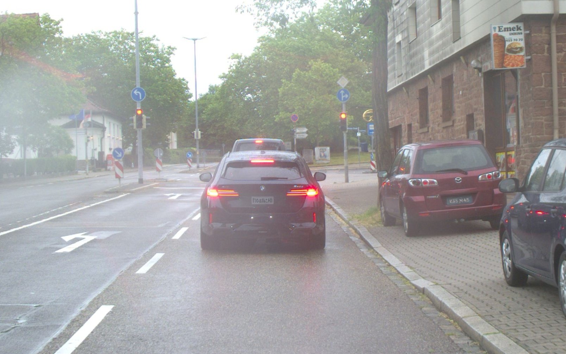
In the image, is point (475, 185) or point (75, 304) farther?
point (475, 185)

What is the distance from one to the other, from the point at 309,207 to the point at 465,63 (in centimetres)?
1519

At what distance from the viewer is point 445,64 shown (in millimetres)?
32855

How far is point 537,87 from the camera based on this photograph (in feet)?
78.7

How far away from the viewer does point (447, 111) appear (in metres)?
34.2

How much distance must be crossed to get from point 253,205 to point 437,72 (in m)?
18.8

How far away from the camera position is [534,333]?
30.4 feet

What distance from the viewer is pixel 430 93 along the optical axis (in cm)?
3717

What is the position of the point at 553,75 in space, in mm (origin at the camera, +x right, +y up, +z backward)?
(5243, 1948, -23404)

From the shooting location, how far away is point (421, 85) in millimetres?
38489

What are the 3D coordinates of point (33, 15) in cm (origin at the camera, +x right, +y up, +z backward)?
(-1555, 997, -7496)

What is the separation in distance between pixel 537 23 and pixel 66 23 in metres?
56.6

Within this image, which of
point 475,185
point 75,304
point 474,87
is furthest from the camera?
point 474,87

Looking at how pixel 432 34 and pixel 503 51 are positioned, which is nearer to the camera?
pixel 503 51

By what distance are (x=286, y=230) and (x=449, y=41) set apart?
1613 cm

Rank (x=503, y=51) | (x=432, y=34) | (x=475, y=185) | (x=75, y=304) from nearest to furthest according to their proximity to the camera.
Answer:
(x=75, y=304) < (x=475, y=185) < (x=503, y=51) < (x=432, y=34)

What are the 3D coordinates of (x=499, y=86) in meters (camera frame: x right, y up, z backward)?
(5.00, 2.08, -27.91)

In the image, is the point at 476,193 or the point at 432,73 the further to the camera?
the point at 432,73

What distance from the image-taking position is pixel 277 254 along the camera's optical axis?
17.4 metres

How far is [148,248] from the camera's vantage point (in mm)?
18712

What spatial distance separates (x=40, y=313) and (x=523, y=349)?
4.74 metres

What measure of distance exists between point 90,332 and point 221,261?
7.15m

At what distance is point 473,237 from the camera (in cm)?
1903
